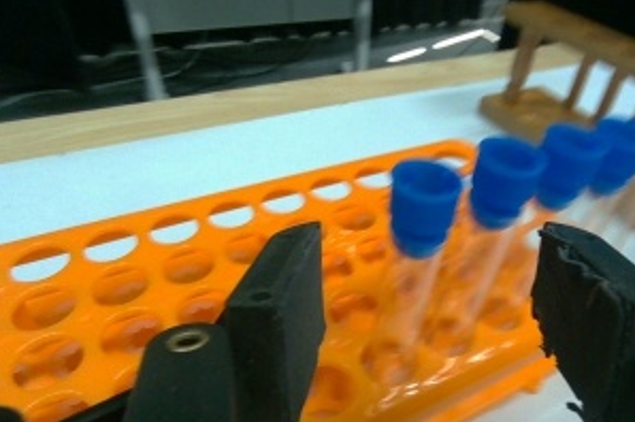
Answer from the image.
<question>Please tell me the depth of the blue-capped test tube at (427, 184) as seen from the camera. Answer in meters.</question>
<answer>0.105 meters</answer>
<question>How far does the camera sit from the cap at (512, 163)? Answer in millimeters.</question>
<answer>110 millimeters</answer>
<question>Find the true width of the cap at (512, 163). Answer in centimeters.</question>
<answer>1.5 centimeters</answer>
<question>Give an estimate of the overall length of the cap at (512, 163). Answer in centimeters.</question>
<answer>2.2 centimeters</answer>
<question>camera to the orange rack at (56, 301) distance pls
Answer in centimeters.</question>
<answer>15.4 centimeters</answer>
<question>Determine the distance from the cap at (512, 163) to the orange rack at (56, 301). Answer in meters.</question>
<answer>0.152 meters</answer>
